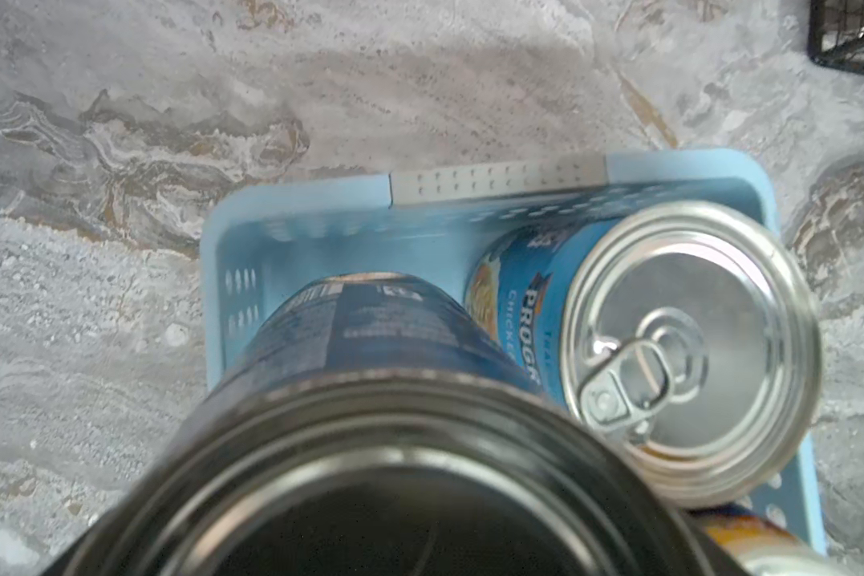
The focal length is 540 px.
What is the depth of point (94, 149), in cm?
25.6
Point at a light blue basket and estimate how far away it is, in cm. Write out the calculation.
Pixel: (269, 217)
Opposite edges: (203, 295), (730, 150)
Apparent size = √((730 − 203)² + (295 − 150)²) = 547 px
Physical size ≈ 19.9 cm
Distance from the camera = focal length × physical size / apparent size = 540 × 19.9 / 547 = 19.6 cm
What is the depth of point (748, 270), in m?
0.165
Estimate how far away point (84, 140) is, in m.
0.255
